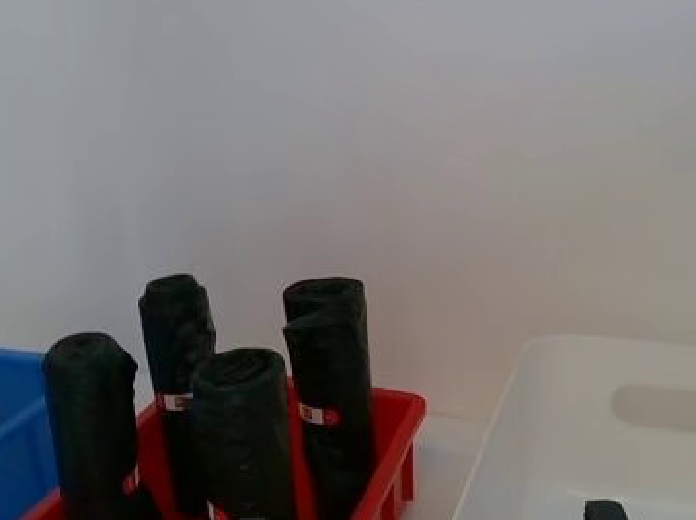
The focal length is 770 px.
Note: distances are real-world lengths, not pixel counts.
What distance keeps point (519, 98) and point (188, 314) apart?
0.839ft

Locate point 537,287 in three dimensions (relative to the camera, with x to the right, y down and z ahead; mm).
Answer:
(138, 20, 551)

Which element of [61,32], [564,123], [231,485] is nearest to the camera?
[231,485]

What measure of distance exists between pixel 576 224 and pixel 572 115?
7.5cm

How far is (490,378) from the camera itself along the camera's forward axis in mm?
591

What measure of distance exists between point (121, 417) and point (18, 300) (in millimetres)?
395

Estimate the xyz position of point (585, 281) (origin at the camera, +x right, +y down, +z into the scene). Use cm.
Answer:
(17.0, 1.5, 53.7)

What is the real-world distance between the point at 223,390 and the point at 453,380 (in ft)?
0.973

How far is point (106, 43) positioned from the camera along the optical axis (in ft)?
1.975

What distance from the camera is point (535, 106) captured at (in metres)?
0.508

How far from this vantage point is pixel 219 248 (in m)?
0.630

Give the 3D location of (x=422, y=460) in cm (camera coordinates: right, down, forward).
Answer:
(5.5, 14.8, 55.8)

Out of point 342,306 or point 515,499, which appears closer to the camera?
point 342,306

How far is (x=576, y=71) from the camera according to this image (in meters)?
0.491

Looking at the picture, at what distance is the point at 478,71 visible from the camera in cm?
51.4

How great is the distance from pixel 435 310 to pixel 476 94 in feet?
0.544

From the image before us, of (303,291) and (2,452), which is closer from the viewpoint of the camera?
(303,291)

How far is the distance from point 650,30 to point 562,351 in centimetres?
20.7

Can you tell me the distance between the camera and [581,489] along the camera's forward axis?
0.494m

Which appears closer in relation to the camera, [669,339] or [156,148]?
[669,339]

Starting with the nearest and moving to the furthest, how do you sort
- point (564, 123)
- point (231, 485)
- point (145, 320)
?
1. point (231, 485)
2. point (145, 320)
3. point (564, 123)

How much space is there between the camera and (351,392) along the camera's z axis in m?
0.444

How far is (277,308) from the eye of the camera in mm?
631
